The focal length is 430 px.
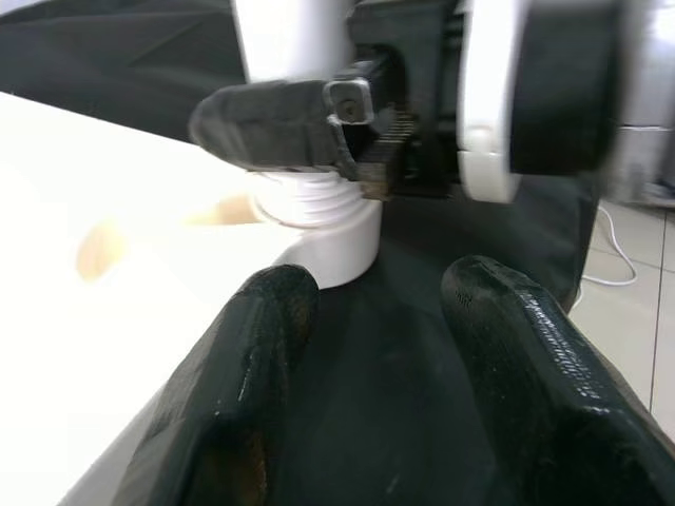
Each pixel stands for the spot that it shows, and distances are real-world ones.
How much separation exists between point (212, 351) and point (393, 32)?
0.294 feet

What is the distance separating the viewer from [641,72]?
90 millimetres

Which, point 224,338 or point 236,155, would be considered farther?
point 236,155

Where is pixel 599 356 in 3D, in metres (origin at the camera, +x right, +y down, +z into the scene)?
(0.037, 0.015, 0.063)

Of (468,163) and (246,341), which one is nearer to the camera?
(246,341)

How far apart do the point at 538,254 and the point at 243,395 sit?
9.03 inches

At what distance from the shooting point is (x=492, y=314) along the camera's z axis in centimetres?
7.5

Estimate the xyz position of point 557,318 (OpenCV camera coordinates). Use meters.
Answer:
(0.033, 0.010, 0.068)

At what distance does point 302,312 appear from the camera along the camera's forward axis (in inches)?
3.47

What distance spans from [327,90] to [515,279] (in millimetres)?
68

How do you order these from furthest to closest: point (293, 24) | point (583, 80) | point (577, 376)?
point (293, 24)
point (583, 80)
point (577, 376)

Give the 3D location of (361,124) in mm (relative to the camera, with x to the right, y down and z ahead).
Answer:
(5, -34, 117)

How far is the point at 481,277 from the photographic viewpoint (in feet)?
0.273

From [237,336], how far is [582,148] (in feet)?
0.290

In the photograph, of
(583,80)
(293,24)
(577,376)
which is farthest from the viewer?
(293,24)

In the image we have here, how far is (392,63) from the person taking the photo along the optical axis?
11.3cm

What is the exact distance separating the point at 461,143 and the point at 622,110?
0.117 feet

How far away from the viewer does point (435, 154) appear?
0.121 m

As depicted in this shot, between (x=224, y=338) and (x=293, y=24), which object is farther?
(x=293, y=24)

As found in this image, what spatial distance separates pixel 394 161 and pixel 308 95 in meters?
0.031

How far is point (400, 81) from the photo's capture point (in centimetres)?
11.4

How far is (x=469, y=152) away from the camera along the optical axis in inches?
4.44

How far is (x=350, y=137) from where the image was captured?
12.1 centimetres
